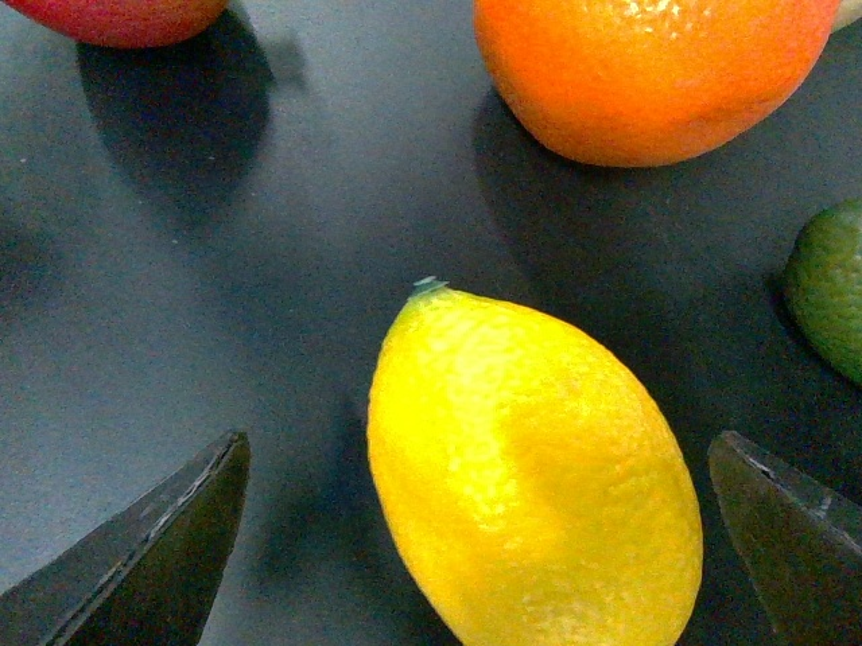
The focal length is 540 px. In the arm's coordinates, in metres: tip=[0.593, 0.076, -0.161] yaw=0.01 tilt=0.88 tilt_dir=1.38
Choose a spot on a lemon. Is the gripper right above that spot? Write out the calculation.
Lemon: pixel (531, 471)
Going straight down, the gripper lands at: (473, 449)
Gap right in the picture: about 0.006 m
Gap up in the picture: about -0.005 m
Picture right, in the arm's axes = (cos(yaw), sin(yaw)) = (cos(0.01), sin(0.01)) = (1.000, 0.010)
Picture up, in the arm's axes = (-sin(yaw), cos(yaw)) = (-0.010, 1.000)
Move = gap right * picture right + gap up * picture up = 0.006 * (1.000, 0.010) + (-0.005) * (-0.010, 1.000) = (0.006, -0.005) m
New position = tip + move = (0.593, 0.076) + (0.006, -0.005) = (0.599, 0.071) m
Length of the move = sqrt(0.006^2 + (-0.005)^2) = 0.008 m
Lined up (within 0.02 m)? 0.008 < 0.02, so yes
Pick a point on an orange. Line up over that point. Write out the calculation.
Orange: pixel (647, 67)
Going straight down, the gripper lands at: (473, 449)
Gap right in the picture: about 0.037 m
Gap up in the picture: about 0.085 m
Picture right, in the arm's axes = (cos(yaw), sin(yaw)) = (cos(0.01), sin(0.01)) = (1.000, 0.010)
Picture up, in the arm's axes = (-sin(yaw), cos(yaw)) = (-0.010, 1.000)
Move = gap right * picture right + gap up * picture up = 0.037 * (1.000, 0.010) + 0.085 * (-0.010, 1.000) = (0.036, 0.085) m
New position = tip + move = (0.593, 0.076) + (0.036, 0.085) = (0.629, 0.161) m
Length of the move = sqrt(0.036^2 + 0.085^2) = 0.092 m
Lined up before the move (within 0.02 m)? 0.092 >= 0.02, so no
